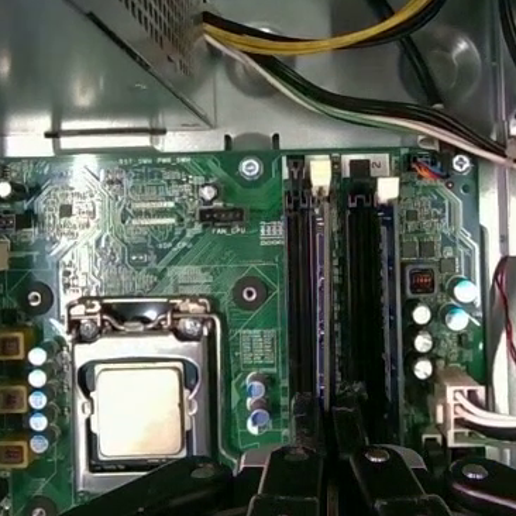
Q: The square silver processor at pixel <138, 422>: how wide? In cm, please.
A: 3.1 centimeters
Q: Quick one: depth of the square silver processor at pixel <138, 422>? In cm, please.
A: 18.7 centimeters
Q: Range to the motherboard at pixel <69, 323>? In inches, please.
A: 7.5 inches
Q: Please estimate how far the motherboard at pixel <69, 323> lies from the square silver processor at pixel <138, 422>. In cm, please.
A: 4.1 centimeters
